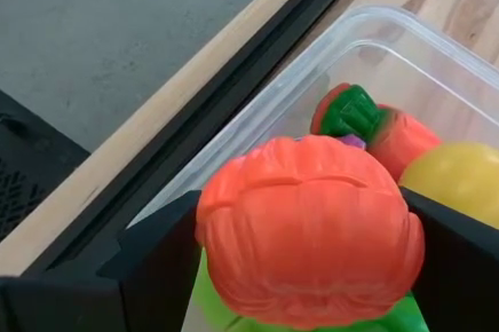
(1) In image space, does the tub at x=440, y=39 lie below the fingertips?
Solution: No
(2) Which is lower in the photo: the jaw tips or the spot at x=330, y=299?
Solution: The spot at x=330, y=299
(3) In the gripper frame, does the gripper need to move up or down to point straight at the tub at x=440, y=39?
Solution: Up
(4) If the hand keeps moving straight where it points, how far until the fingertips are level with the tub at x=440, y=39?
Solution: ~0.074 meters
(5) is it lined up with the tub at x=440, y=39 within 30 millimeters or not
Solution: No
